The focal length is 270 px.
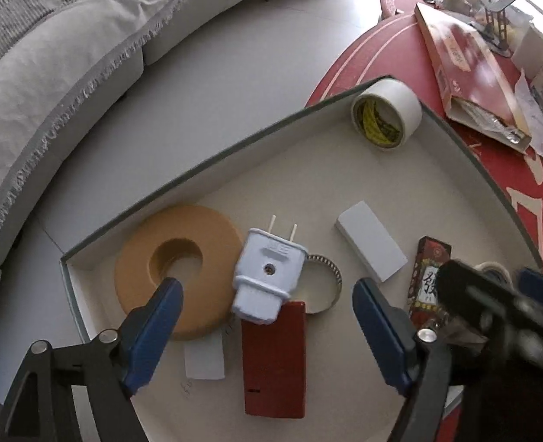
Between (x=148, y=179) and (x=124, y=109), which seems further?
(x=124, y=109)

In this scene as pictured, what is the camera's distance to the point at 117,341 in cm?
6.8

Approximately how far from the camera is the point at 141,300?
0.130 meters

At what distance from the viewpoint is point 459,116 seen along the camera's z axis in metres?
0.193

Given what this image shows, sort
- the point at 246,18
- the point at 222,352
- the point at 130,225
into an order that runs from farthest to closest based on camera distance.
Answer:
the point at 246,18
the point at 130,225
the point at 222,352

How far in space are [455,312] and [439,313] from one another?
0.054 m

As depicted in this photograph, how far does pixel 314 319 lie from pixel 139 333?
104 mm

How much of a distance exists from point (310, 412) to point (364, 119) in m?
0.208

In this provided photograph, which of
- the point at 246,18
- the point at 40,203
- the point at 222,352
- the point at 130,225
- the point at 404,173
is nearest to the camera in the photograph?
the point at 222,352

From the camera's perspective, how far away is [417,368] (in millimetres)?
62

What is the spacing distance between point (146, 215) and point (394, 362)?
152 mm

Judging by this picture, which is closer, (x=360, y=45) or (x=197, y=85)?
(x=360, y=45)

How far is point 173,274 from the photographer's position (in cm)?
15.9

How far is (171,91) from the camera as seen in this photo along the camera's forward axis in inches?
32.80

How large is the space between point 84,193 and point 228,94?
0.581 meters

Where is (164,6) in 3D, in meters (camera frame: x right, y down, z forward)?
(-0.303, -0.608, 0.527)

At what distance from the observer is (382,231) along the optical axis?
15.5cm

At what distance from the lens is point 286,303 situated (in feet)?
0.431

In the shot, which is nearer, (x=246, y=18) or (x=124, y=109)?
(x=124, y=109)

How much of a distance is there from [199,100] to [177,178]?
78.5cm

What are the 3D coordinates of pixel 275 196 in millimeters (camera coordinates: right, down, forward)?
(3, -17, 179)

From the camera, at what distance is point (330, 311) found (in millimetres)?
150

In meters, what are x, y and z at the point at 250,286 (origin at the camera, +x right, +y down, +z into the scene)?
(-0.009, 0.029, 0.116)
